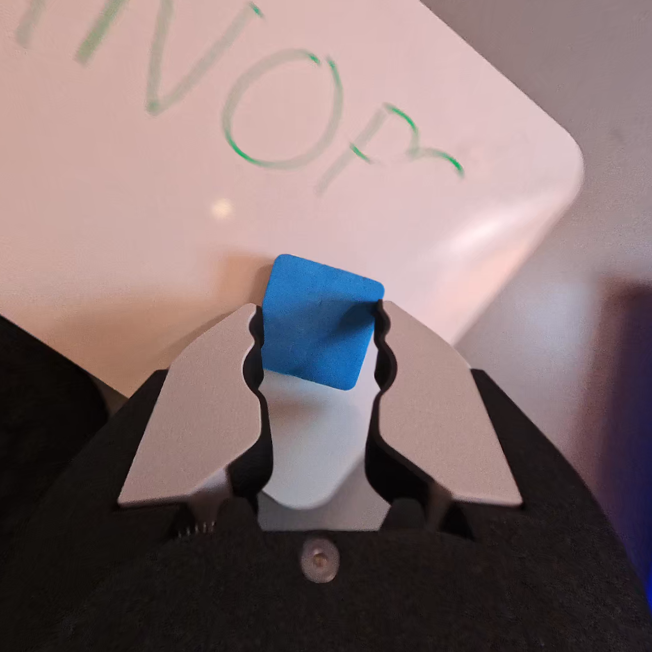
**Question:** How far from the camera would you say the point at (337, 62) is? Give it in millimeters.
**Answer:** Roughly 152 mm.

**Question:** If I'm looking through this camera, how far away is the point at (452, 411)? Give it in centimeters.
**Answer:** Roughly 8.0 cm.

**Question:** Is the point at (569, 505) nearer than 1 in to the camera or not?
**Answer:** No.

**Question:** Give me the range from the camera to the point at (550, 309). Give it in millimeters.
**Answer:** Roughly 170 mm.

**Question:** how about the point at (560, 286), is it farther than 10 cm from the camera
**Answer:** Yes.

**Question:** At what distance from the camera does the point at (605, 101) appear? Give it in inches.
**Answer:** Roughly 6.3 in.

